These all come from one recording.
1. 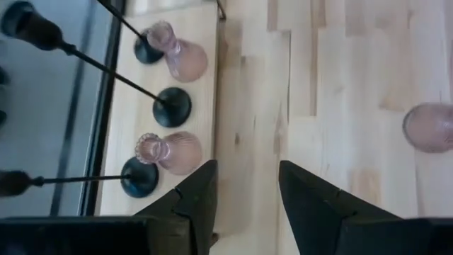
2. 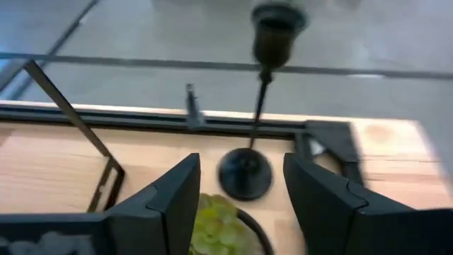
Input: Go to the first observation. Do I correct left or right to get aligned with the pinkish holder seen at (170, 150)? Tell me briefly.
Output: Looks like left.
